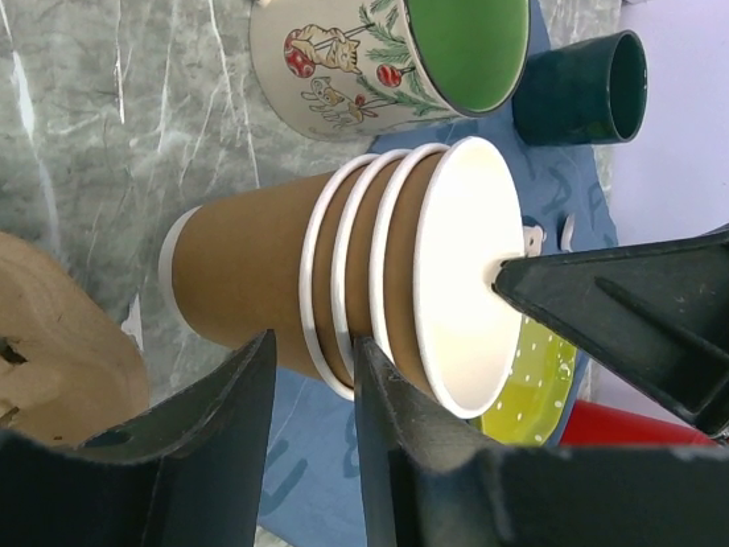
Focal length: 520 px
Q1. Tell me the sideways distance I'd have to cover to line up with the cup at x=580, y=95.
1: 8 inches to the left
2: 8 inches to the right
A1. 2

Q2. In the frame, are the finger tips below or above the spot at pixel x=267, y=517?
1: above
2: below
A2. 1

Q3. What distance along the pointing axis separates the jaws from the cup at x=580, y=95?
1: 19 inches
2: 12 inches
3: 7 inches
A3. 2

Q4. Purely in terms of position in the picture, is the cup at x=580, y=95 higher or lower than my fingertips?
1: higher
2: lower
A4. 1

